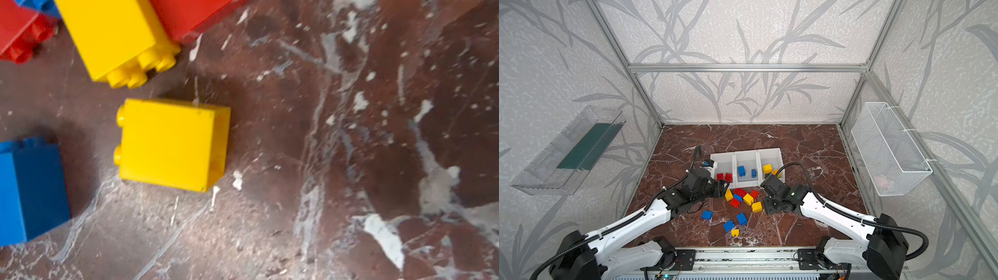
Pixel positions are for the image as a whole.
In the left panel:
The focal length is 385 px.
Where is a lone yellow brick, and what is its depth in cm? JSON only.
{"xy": [172, 143], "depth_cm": 15.8}
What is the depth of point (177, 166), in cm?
15.8
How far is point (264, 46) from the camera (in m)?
0.18
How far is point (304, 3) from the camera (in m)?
0.18
